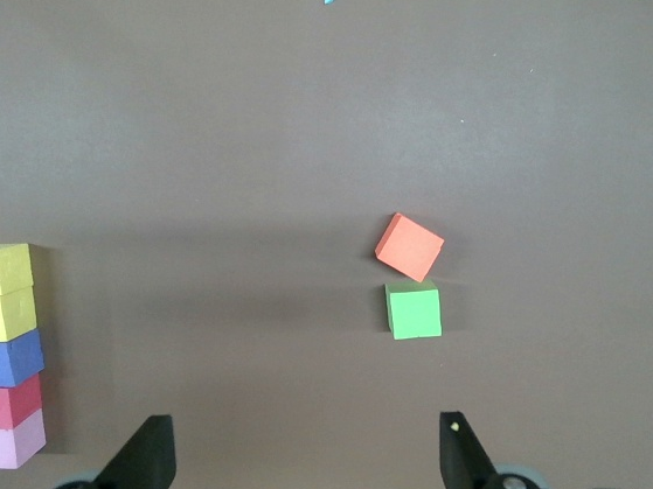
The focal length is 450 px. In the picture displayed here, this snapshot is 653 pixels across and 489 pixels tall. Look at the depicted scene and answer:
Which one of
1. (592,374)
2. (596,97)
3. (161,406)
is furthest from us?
(161,406)

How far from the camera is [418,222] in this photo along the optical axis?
1.926 feet

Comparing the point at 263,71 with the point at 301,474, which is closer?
the point at 263,71

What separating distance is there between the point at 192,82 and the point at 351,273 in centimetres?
31.9

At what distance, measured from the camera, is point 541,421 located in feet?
2.018

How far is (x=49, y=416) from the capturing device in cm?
66.8

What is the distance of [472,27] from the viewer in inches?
21.55

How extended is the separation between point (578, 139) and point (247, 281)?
46.5 centimetres

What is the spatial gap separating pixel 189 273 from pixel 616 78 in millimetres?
597

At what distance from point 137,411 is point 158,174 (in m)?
0.345

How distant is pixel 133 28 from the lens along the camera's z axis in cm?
57.6

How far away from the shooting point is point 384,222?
590mm

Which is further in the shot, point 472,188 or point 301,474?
point 301,474

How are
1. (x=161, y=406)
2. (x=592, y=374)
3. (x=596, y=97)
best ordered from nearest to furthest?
1. (x=596, y=97)
2. (x=592, y=374)
3. (x=161, y=406)

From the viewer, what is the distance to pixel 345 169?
0.584 metres

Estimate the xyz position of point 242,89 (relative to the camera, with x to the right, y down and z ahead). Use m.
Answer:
(-0.106, -0.196, 0.578)

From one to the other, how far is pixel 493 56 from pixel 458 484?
54.6 centimetres

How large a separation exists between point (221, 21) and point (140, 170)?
216mm

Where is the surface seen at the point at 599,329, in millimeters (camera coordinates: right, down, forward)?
(367, 115, 591)

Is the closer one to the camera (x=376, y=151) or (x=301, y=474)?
(x=376, y=151)

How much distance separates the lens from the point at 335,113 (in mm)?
574

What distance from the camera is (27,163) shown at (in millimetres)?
612

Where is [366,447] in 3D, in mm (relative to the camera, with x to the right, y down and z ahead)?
(57, 292, 639)
